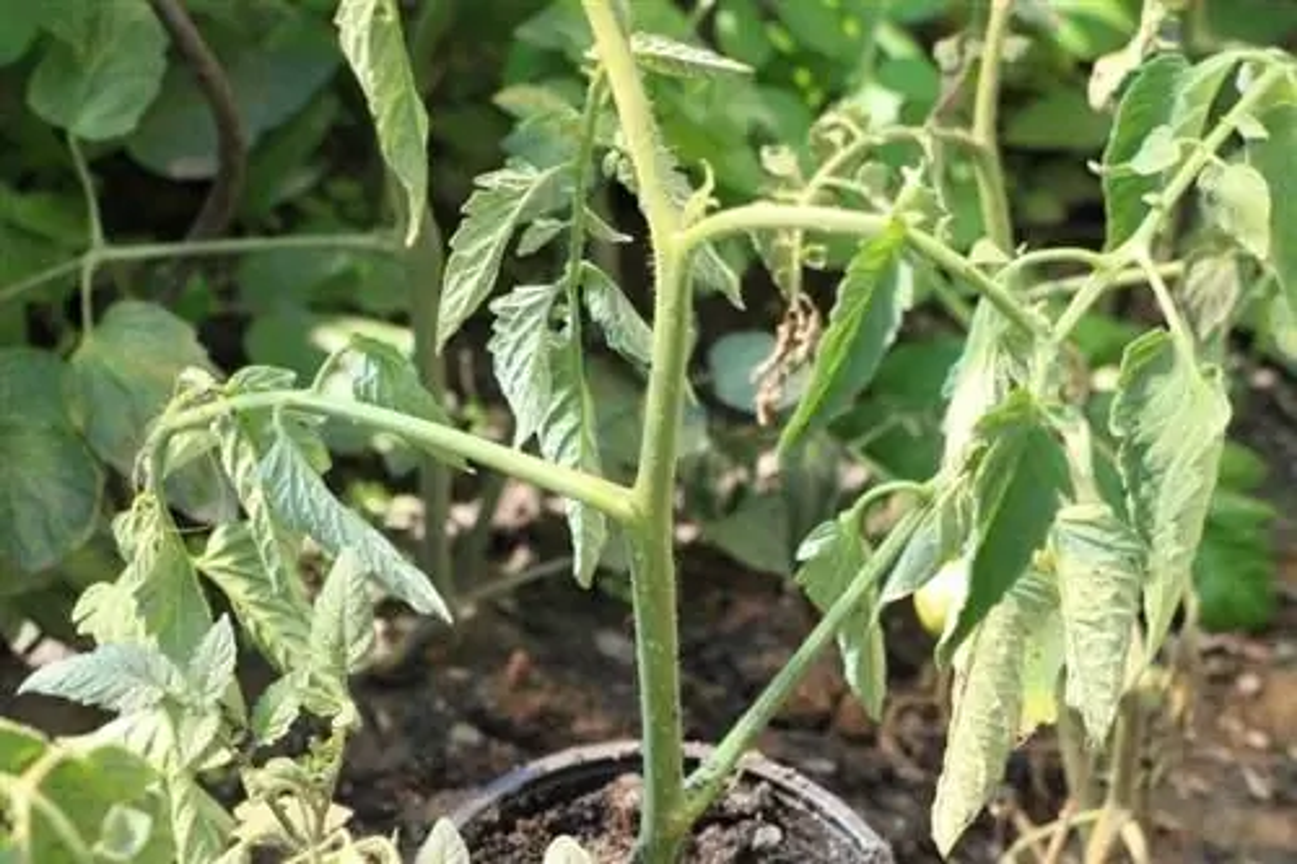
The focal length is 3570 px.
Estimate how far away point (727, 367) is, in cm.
168.0
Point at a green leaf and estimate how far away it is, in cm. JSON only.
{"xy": [1168, 463], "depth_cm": 120.4}
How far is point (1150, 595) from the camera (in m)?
1.214
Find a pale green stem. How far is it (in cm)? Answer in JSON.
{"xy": [421, 437], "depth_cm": 122.4}
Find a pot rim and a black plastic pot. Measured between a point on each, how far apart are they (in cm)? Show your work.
Pot rim: pixel (696, 751), depth ~ 142.7 cm
Black plastic pot: pixel (623, 758), depth ~ 143.3 cm
Offset in the image plane ~ 2.9 cm
Depth offset = 143.3 - 142.7 = 0.6 cm
Straight-line distance = sqrt(offset in the image plane**2 + depth offset**2) = sqrt(2.9**2 + 0.6**2) = 3.0 cm
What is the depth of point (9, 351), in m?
1.537
